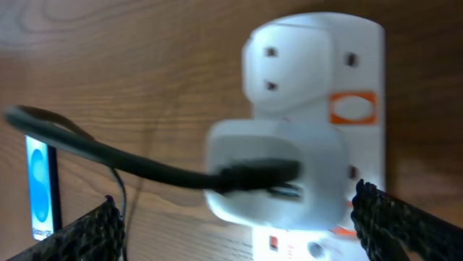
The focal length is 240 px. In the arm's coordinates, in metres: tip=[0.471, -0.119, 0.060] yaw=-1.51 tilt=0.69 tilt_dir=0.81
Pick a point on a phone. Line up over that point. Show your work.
Phone: at (44, 188)
Where the gripper would land: (241, 209)
Gap right in the image ≈ -0.333 m
Gap up in the image ≈ -0.036 m, ignoring height (the point only appears above the landing spot because of the viewpoint)
Image right, in the arm's axes = (cos(yaw), sin(yaw)) = (cos(-1.51), sin(-1.51)) = (0.061, -0.998)
Image up, in the arm's axes = (-sin(yaw), cos(yaw)) = (0.998, 0.061)
Move = gap right × image right + gap up × image up = -0.333 × (0.061, -0.998) + (-0.036) × (0.998, 0.061) = (-0.056, 0.330) m
Target = tip + move = (0.471, -0.119) + (-0.056, 0.330) = (0.415, 0.211) m
Distance to move = √((-0.056)² + 0.330²) = 0.335 m
Lined up already (within 0.02 m)? 0.335 ≥ 0.02, so no
